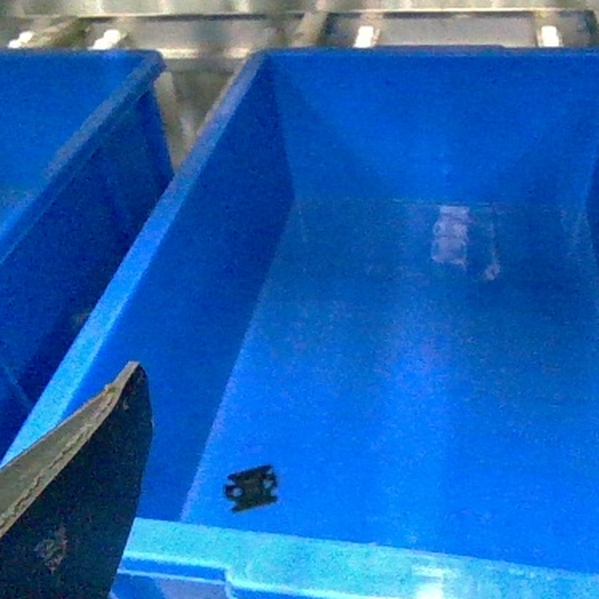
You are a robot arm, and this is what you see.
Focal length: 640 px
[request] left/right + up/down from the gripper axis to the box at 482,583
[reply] right: 0.038 m, down: 0.147 m
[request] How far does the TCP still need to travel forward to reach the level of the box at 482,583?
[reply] roughly 0.062 m
